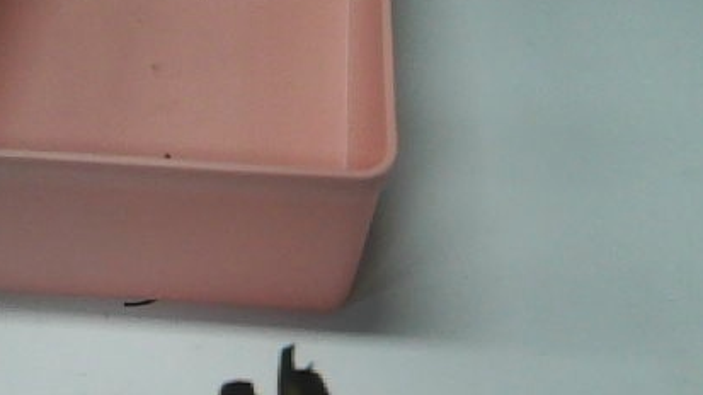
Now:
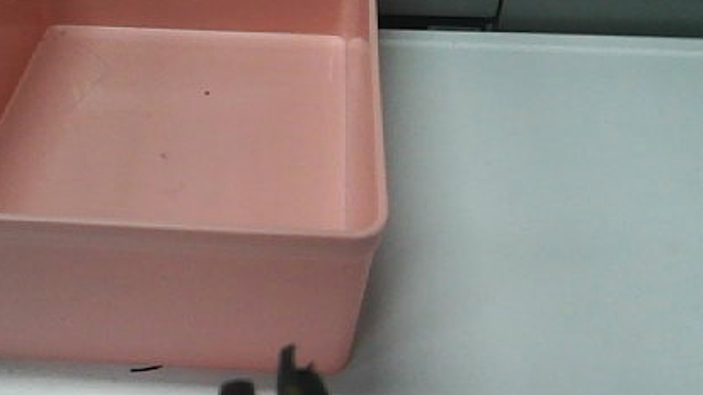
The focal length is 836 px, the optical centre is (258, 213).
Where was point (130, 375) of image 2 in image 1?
[124, 309]
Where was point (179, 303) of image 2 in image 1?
[173, 242]
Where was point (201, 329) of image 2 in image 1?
[197, 267]
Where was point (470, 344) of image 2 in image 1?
[477, 277]
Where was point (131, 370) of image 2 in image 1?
[125, 304]
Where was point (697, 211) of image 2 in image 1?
out of view
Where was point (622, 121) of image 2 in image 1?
[645, 28]
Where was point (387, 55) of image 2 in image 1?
out of view
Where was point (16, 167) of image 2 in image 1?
out of view
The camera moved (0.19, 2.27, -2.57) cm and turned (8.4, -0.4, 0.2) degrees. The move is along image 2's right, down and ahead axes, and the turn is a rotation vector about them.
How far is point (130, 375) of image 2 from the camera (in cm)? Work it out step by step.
Same point in image 1: (124, 309)
Lens distortion: small
Corrected for the turn = (124, 309) rotated by (-8.4, 0.4, -0.2) degrees = (127, 437)
Parallax in y = 437 - 375 = 62 px
Pixels from centre = 437 - 213 = 224 px
Depth = (focal length * move down - pixels from centre * move ahead) / parallax = (836 * 2.27 - 224 * (-2.57)) / 62 = (1897.72 - (-575.68)) / 62 = 2473.4 / 62 = 39.9 cm
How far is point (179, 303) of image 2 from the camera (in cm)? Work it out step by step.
Same point in image 1: (173, 242)
Lens distortion: small
Corrected for the turn = (173, 242) rotated by (-8.4, 0.4, -0.2) degrees = (178, 366)
Parallax in y = 366 - 303 = 63 px
Pixels from centre = 366 - 213 = 153 px
Depth = (focal length * move down - pixels from centre * move ahead) / parallax = (836 * 2.27 - 153 * (-2.57)) / 63 = (1897.72 - (-393.21)) / 63 = 2290.93 / 63 = 36.4 cm
